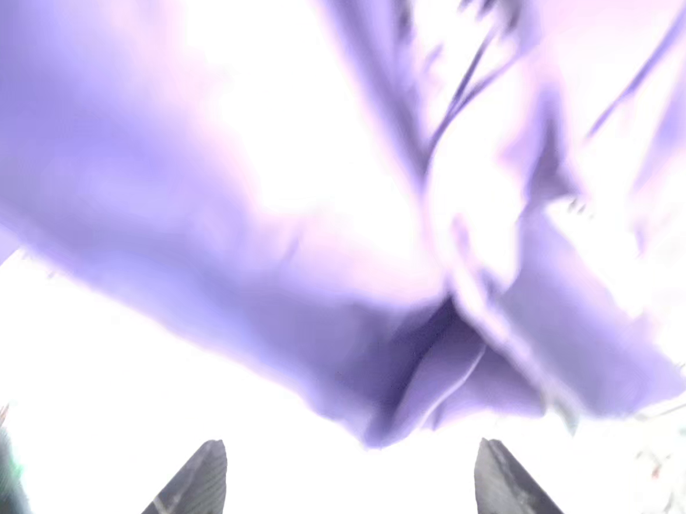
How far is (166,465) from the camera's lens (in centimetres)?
32.8

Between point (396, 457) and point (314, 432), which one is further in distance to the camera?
point (314, 432)

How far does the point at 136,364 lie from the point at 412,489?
0.912ft

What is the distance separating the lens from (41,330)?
1.491 ft

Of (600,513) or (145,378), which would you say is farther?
(145,378)

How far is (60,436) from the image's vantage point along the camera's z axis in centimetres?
37.6

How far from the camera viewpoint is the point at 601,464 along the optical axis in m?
0.237

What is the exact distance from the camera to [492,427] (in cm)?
26.4

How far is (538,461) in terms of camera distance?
0.811 feet

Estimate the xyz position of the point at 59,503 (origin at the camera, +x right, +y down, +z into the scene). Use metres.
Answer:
(-0.235, 0.191, 0.343)

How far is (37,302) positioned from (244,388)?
31.9 centimetres

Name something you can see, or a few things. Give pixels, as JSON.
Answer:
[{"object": "shirt hem", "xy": [417, 368]}]

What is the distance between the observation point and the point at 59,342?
436mm

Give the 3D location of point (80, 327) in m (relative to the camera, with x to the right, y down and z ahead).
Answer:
(-0.283, 0.070, 0.438)

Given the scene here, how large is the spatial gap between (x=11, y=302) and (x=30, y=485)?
23.3 centimetres

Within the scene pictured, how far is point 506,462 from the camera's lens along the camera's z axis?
85 mm

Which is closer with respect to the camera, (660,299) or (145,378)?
(660,299)

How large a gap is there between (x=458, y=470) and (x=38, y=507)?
0.350 m
